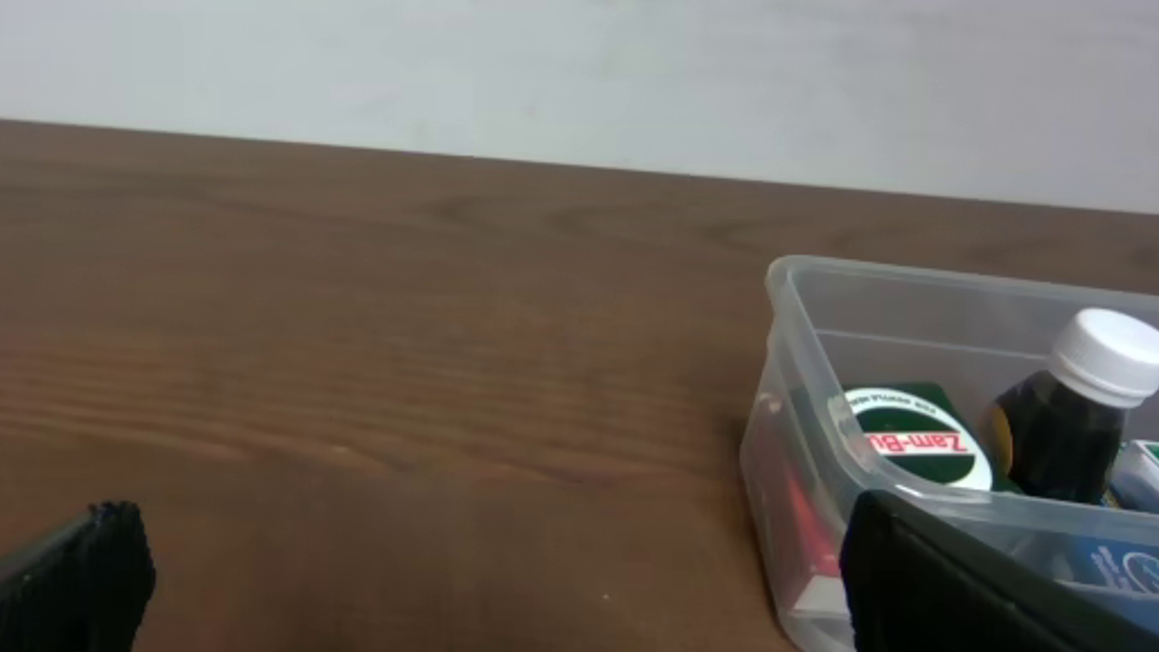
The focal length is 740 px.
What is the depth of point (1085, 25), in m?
0.53
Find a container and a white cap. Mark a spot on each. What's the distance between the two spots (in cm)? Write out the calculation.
Container: at (876, 321), depth ≈ 31.1 cm
White cap: at (1112, 359), depth ≈ 23.4 cm
Difference across the image ≈ 3.6 cm
Depth difference = 31.1 - 23.4 = 7.7 cm
Distance = sqrt(difference across the image^2 + depth difference^2) = sqrt(3.6^2 + 7.7^2) = 8.5 cm
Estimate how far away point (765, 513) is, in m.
0.30
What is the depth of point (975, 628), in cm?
7.0
